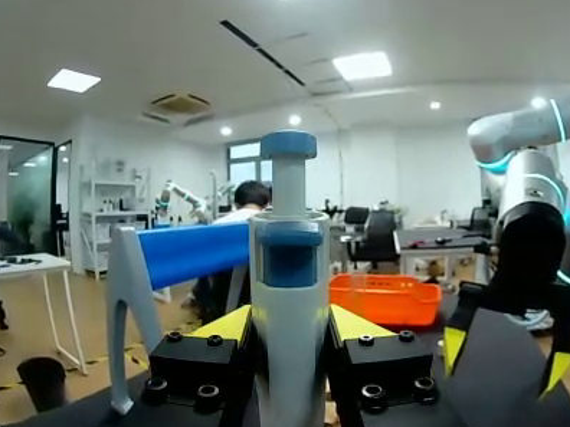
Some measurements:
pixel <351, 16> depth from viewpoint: 220.0 centimeters
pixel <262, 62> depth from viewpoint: 309.2 centimeters
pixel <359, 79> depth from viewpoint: 360.5 centimeters
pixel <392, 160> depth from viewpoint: 514.0 centimeters
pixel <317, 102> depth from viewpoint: 426.8 centimeters
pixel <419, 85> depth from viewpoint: 355.6 centimeters
